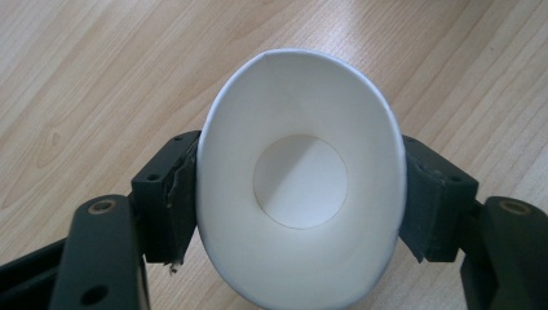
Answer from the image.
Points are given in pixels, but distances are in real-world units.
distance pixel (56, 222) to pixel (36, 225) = 0.6 inches
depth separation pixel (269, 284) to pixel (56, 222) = 4.0 inches
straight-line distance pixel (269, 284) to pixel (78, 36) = 9.0 inches
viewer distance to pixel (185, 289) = 6.6 inches
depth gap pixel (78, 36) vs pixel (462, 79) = 2.1 inches
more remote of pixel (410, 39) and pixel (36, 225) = pixel (36, 225)
